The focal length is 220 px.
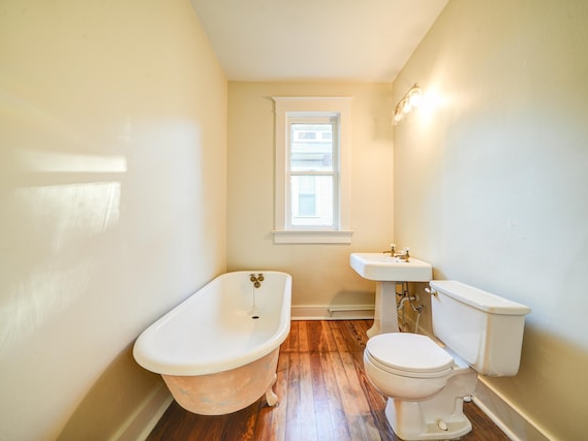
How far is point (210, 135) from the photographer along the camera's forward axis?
1972 millimetres

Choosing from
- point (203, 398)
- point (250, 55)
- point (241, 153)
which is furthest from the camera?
point (241, 153)

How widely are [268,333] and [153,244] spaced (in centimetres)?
108

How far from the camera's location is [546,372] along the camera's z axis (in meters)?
0.90

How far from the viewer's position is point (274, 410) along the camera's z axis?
1.23 m

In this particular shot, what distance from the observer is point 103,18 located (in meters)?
0.90

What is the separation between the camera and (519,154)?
100 cm

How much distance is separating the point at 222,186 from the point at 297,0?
1577mm

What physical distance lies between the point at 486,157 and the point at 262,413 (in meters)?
1.87

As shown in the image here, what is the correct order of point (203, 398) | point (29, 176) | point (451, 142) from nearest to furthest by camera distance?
point (29, 176), point (203, 398), point (451, 142)

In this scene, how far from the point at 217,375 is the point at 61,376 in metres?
0.48

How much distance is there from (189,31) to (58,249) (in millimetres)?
1636

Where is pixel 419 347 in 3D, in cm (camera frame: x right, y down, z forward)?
(65, 66, 111)

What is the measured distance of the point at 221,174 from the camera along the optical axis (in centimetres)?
225

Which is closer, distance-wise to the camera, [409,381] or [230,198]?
[409,381]

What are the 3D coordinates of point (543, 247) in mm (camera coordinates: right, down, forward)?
(1069, 115, 899)

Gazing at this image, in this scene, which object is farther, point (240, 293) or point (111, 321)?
point (240, 293)

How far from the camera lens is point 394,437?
1.06 meters

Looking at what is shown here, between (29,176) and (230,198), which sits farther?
(230,198)

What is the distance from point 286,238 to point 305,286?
56 cm

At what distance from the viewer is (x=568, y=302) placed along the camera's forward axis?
816 millimetres

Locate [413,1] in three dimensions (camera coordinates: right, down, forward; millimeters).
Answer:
(826, -1500, 1476)

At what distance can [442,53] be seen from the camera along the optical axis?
1.53 metres
